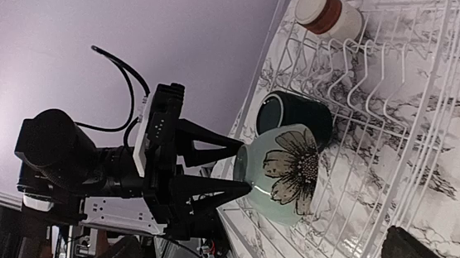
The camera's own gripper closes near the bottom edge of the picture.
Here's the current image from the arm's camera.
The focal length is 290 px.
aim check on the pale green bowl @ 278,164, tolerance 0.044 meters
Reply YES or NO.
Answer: NO
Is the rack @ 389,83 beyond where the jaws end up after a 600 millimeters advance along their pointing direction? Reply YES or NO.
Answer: NO
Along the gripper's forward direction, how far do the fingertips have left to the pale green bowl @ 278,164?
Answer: About 16.0 centimeters along the axis.
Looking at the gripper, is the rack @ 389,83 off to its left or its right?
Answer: The rack @ 389,83? right.
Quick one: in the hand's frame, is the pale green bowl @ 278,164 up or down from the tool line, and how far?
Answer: Shift 8.3 centimeters down.
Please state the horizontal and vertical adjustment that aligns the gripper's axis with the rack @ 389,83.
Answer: Move 18.2 centimeters right and 4.4 centimeters down.
